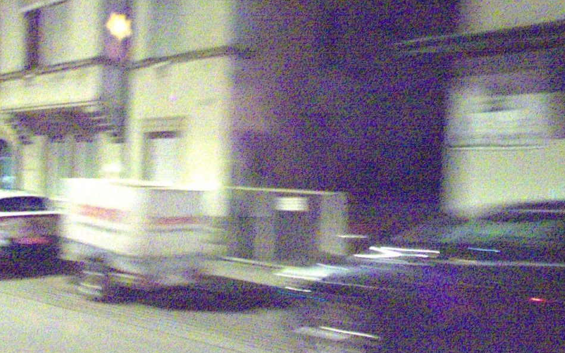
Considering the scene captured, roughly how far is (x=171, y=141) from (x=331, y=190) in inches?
161

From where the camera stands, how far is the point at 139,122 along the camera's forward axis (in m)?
13.4

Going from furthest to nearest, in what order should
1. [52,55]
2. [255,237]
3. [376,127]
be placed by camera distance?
[376,127]
[52,55]
[255,237]

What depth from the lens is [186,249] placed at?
800 centimetres

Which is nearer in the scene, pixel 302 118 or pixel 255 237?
pixel 255 237

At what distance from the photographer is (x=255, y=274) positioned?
1096 centimetres

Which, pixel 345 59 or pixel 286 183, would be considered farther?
pixel 345 59

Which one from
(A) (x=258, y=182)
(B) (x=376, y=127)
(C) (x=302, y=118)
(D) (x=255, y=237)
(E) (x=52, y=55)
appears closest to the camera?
(D) (x=255, y=237)

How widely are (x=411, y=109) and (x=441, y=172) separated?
2.01 metres

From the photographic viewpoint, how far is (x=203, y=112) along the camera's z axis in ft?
39.4

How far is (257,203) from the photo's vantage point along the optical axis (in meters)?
12.4

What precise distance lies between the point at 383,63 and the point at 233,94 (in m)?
6.05

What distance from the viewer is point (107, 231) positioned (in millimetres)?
7979

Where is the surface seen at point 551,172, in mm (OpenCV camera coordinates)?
(3439, -49, 7725)

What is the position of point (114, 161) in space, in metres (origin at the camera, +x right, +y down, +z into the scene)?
(-4.02, -0.35, 13.99)

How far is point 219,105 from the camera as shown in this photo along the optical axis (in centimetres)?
1176

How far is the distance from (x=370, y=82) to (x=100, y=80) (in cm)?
689

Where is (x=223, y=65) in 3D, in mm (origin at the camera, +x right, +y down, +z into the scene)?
(-1183, -2148, 11750)

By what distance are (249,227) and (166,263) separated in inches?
170

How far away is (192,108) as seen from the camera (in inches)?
482

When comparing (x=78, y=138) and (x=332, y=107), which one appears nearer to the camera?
(x=332, y=107)

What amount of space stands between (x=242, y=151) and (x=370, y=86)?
5.26 metres

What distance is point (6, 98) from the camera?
623 inches
